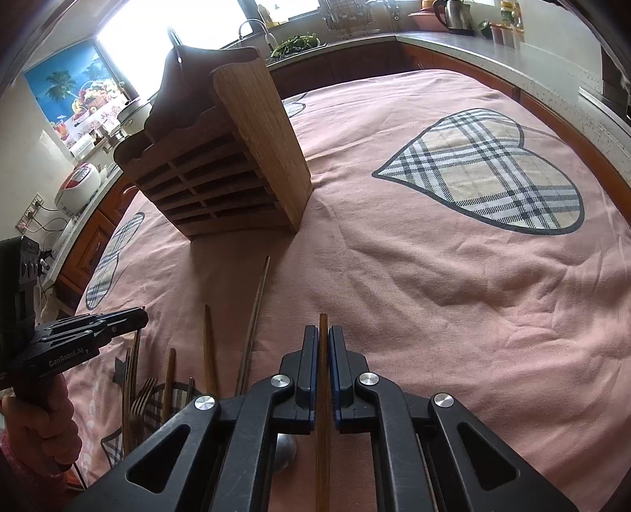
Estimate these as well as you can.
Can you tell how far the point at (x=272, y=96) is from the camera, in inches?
6.0 in

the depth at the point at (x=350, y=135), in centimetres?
26.7 cm

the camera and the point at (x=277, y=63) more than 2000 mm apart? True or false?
false

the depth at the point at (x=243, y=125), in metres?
0.130 m

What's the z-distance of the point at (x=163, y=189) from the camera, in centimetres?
18.6 cm

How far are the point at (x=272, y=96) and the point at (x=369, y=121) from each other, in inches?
6.6 in

